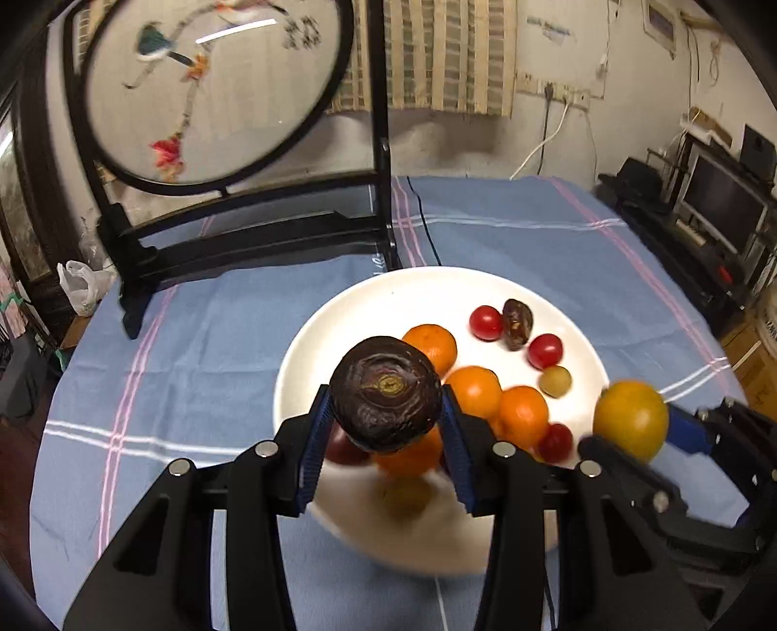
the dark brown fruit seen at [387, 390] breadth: 4.2 cm.
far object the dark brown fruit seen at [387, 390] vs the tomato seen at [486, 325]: The tomato.
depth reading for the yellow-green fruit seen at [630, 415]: 8.4 cm.
